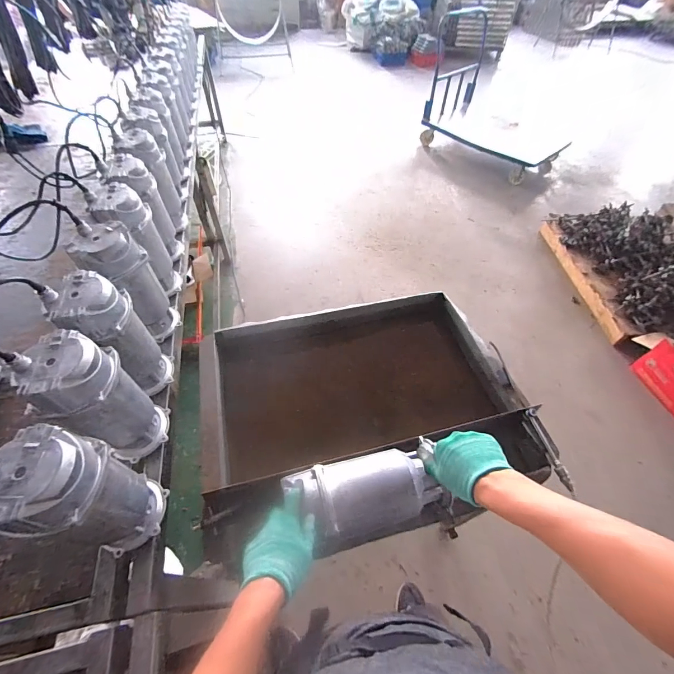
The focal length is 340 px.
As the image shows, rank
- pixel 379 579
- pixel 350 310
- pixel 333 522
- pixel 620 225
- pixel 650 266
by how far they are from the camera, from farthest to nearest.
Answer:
pixel 620 225
pixel 650 266
pixel 379 579
pixel 350 310
pixel 333 522

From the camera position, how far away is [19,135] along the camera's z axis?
62.31 inches

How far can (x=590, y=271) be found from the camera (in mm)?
2251

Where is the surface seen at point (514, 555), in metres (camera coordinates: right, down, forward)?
(0.680, 0.839, 1.297)

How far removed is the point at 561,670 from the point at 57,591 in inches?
59.38

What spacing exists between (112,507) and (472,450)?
1.798 feet

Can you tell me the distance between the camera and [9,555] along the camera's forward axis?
62.8 centimetres

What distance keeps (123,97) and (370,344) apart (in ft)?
4.02

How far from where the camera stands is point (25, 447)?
44.4 cm

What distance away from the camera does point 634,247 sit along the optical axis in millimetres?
2105

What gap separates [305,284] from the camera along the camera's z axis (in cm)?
235.8

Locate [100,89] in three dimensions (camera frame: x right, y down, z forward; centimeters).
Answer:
(-125.1, -130.7, 178.7)

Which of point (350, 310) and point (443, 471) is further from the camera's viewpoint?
point (350, 310)

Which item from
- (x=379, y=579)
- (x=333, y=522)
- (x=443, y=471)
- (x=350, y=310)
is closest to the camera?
(x=443, y=471)

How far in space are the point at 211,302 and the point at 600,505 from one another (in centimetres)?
228.4

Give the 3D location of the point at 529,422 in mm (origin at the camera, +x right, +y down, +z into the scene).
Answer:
(435, 193, 765)

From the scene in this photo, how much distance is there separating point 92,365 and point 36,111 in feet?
6.39

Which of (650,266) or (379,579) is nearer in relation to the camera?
(379,579)

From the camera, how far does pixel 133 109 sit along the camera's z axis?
1128 millimetres

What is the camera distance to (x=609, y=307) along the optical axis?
2.02m

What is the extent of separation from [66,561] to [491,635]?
1382 mm

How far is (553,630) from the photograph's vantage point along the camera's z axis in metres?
1.19
